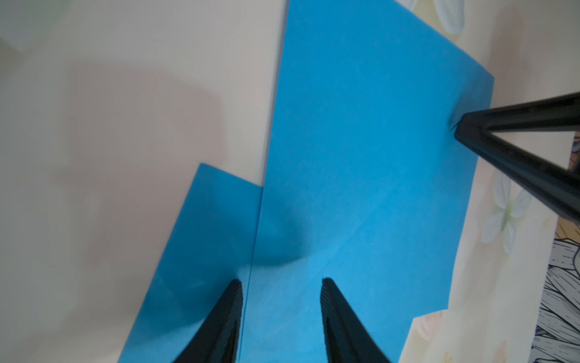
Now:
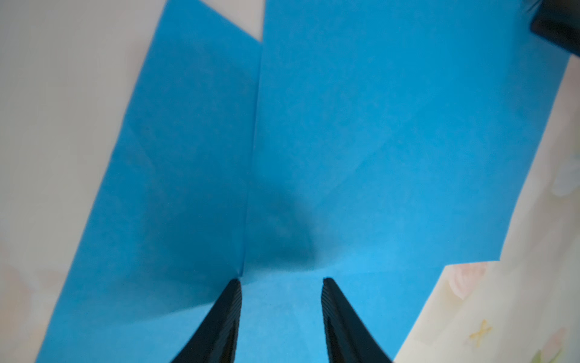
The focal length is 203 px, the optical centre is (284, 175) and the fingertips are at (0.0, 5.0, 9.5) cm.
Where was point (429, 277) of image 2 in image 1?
[401, 331]
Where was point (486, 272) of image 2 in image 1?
[444, 314]
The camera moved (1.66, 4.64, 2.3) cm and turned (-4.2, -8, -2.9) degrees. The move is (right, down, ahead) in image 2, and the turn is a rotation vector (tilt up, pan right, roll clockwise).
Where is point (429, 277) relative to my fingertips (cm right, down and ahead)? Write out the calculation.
In image 1: (401, 331)
Lens distortion: small, but non-square pixels can throw off triangulation
Depth by eye ≈ 12.8 cm
Right of the camera ≈ 9.2 cm
Down from the camera ≈ 6.0 cm
From the fingertips = (right, down, depth) - fingertips = (9.2, 6.0, 12.8) - (0.0, 5.0, 9.5) = (9.2, 1.0, 3.3) cm
Would the fingertips close on that exact spot? no
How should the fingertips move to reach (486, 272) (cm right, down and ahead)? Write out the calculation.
In image 1: (444, 314)
Lens distortion: small, but non-square pixels can throw off triangulation
Depth by eye ≈ 14.5 cm
Right of the camera ≈ 14.5 cm
Down from the camera ≈ 6.5 cm
From the fingertips = (right, down, depth) - fingertips = (14.5, 6.5, 14.5) - (0.0, 5.0, 9.5) = (14.5, 1.5, 5.0) cm
Would the fingertips close on that exact spot? no
